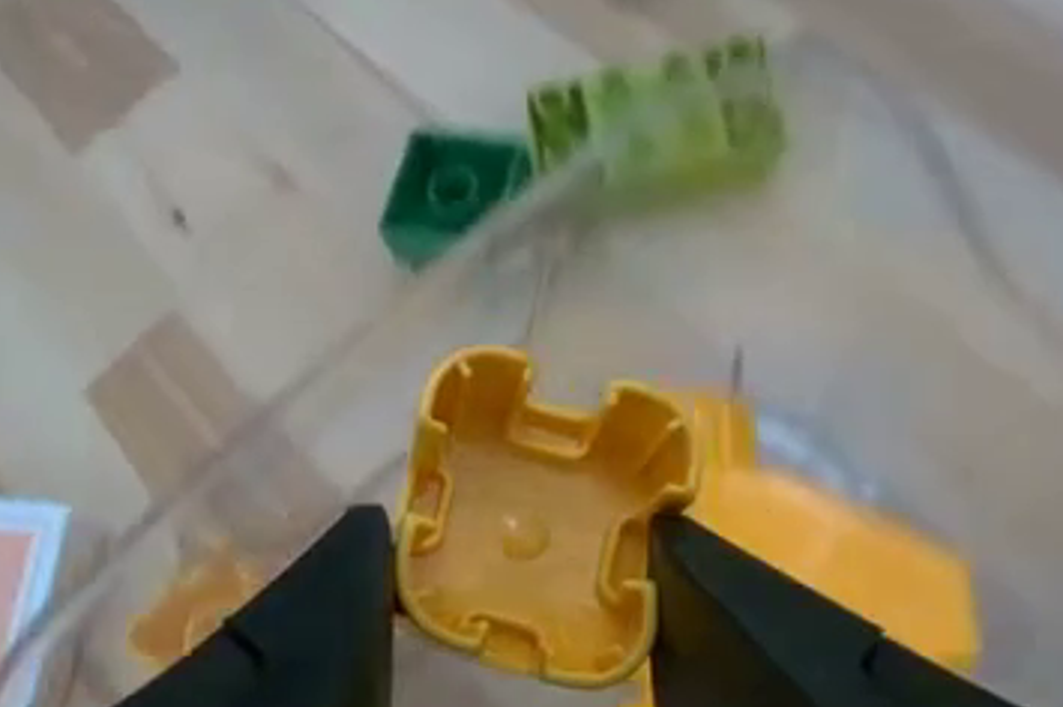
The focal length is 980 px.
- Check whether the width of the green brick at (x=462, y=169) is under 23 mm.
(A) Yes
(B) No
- B
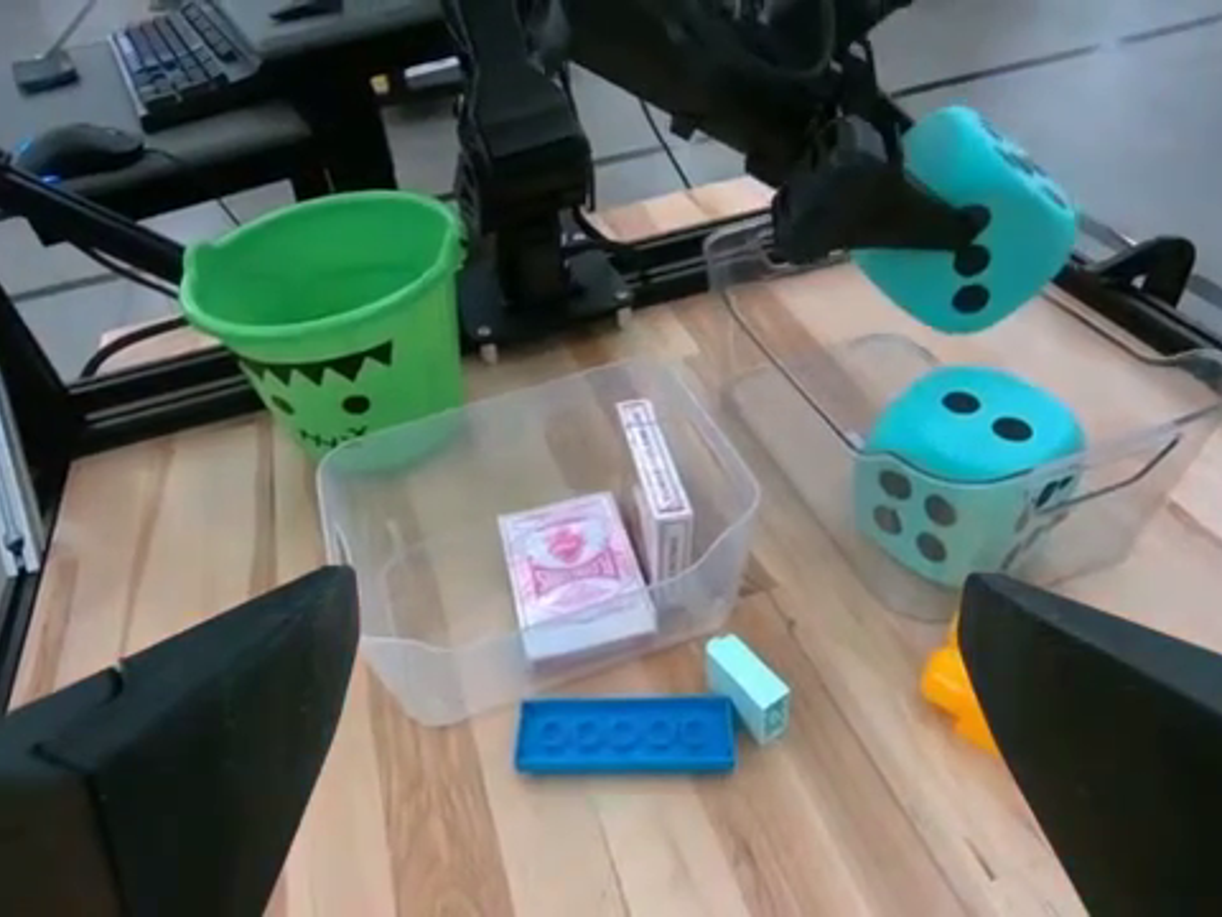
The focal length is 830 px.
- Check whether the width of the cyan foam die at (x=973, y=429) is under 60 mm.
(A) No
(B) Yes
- A
